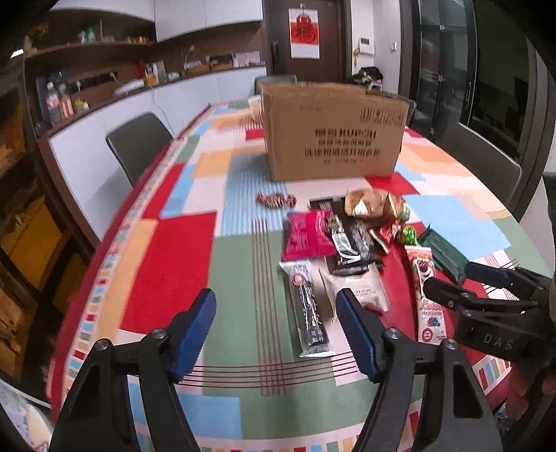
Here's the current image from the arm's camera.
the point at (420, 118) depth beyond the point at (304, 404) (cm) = 130
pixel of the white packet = (361, 288)
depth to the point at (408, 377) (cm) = 5
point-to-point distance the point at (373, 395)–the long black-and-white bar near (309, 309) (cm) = 10
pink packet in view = Yep
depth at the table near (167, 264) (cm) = 24
